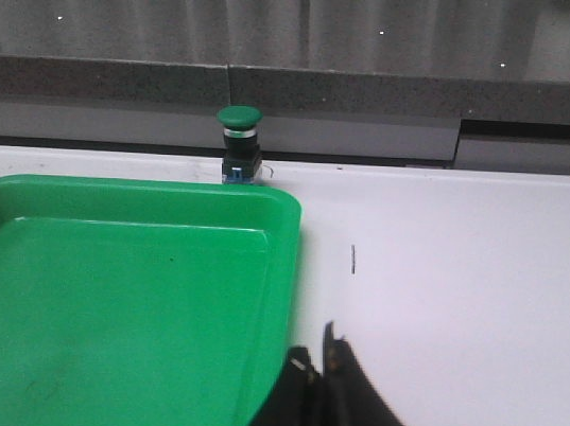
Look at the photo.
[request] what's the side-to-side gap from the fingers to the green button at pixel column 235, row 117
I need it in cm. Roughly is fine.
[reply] 7 to the left
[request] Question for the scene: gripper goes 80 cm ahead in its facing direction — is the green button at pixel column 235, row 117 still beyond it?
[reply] No.
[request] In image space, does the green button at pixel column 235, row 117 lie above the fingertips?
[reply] Yes.
